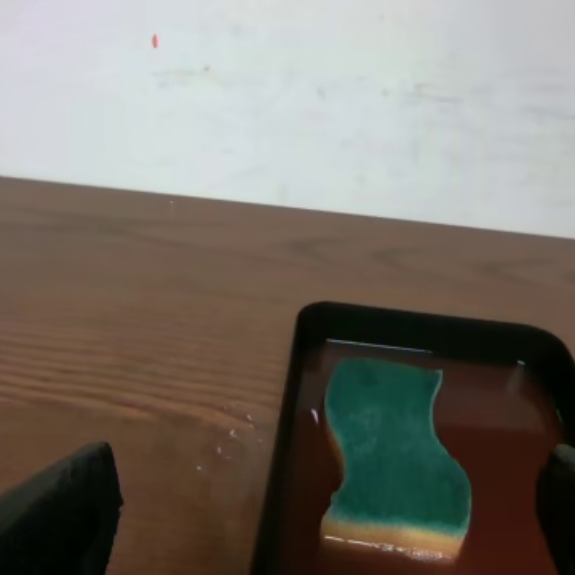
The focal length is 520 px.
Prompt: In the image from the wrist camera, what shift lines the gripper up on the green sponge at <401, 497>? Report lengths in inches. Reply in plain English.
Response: You point straight at the green sponge at <401, 497> after moving 1.4 in to the right and 5.1 in down.

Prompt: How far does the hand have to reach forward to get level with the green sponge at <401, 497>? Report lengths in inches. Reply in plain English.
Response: Only counting the approach direction, the green sponge at <401, 497> is forward of the fingertip plane by 4.4 in.

